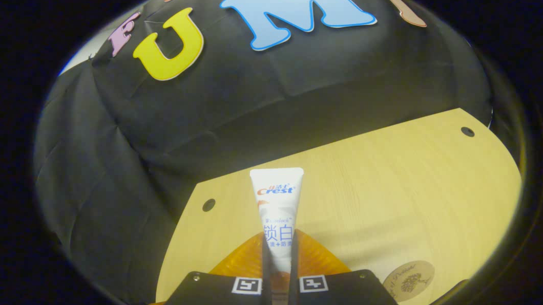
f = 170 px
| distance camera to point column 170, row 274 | 27 cm. |
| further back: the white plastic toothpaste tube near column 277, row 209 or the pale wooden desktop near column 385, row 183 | The pale wooden desktop. |
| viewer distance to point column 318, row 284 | 5 cm. |
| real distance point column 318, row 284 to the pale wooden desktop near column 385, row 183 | 32 cm. |
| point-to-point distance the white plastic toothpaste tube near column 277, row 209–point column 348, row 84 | 43 cm. |
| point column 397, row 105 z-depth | 38 cm. |
